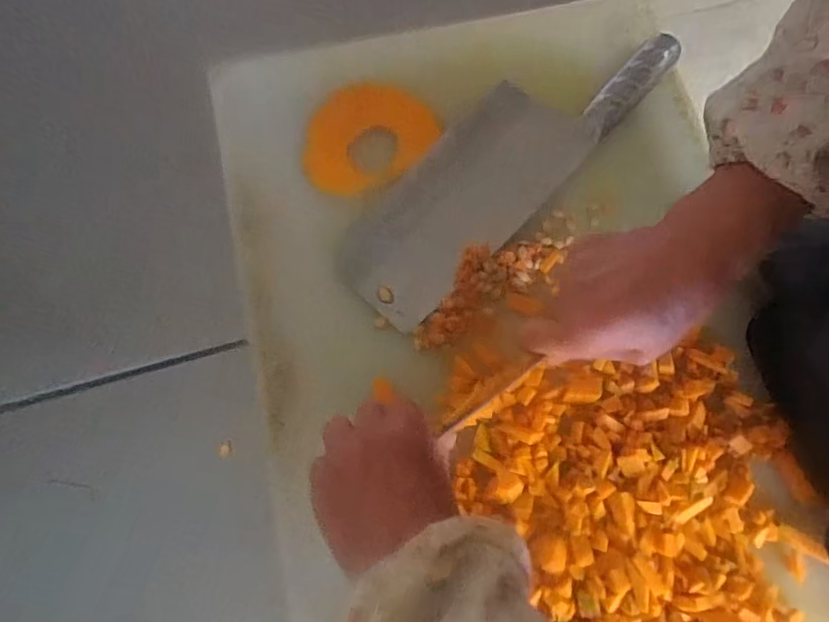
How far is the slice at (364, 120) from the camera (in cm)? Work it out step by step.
Endpoints: (304, 137), (439, 137)
Actual span: about 10.3 cm
Span in the image = 439 - 304 = 135 px
Focal length: about 540 px
Depth = focal length * actual span / span in the image = 540 * 10.3 / 135 = 41.2 cm
